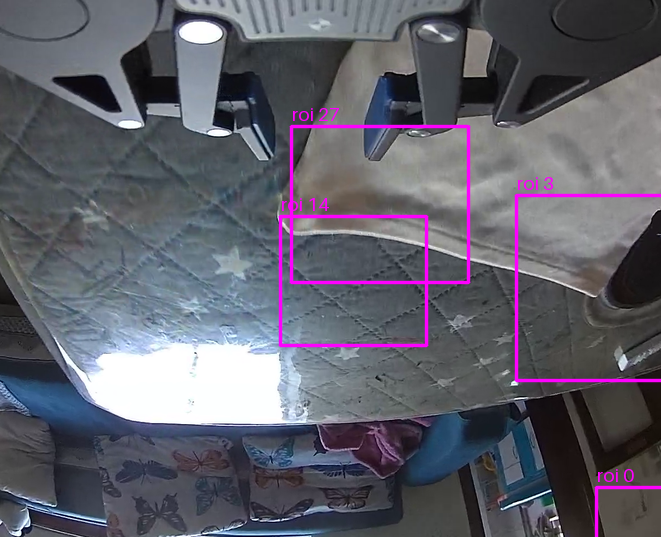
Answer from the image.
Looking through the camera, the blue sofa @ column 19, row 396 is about 108 cm away.
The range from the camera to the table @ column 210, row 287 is 26 cm.
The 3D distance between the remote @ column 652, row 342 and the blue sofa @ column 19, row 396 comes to 175 cm.
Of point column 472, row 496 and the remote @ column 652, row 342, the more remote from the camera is point column 472, row 496.
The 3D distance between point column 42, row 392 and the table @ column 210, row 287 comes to 127 cm.
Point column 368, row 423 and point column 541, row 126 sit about 122 cm from each other.
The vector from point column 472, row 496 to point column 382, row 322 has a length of 195 cm.
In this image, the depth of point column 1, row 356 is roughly 98 cm.
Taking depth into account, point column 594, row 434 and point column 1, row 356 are 297 cm apart.
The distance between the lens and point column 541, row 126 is 19 cm.
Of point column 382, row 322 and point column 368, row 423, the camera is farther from point column 368, row 423.
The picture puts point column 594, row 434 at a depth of 197 cm.
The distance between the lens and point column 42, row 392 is 106 cm.
